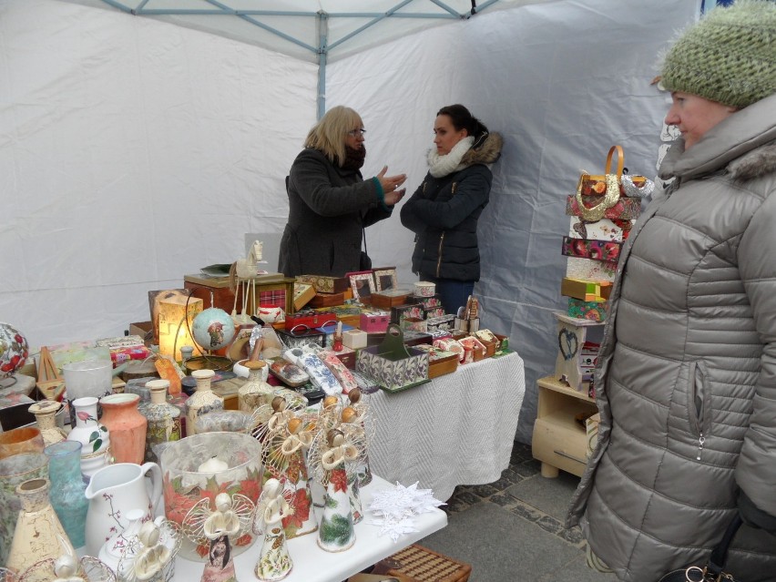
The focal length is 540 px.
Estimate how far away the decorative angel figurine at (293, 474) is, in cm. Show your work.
Edges: (287, 410), (290, 538)
Real span ≈ 25.6 cm
Span in the image = √((290 - 287)² + (538 - 410)²) = 128 px
Depth = focal length · real span / span in the image = 540 · 25.6 / 128 = 108.0 cm
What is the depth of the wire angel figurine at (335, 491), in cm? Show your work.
Edges: (335, 427), (335, 552)
Real span ≈ 24.2 cm
Span in the image = 552 - 427 = 125 px
Depth = focal length · real span / span in the image = 540 · 24.2 / 125 = 104.5 cm
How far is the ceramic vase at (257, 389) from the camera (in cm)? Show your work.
Edges: (251, 360), (251, 413)
Real span ≈ 13.6 cm
Span in the image = 413 - 360 = 53 px
Depth = focal length · real span / span in the image = 540 · 13.6 / 53 = 138.6 cm
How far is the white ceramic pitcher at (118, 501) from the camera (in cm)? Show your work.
Edges: (97, 470), (96, 555)
Real span ≈ 14.2 cm
Span in the image = √((97 - 96)² + (555 - 470)²) = 85 px
Depth = focal length · real span / span in the image = 540 · 14.2 / 85 = 90.2 cm
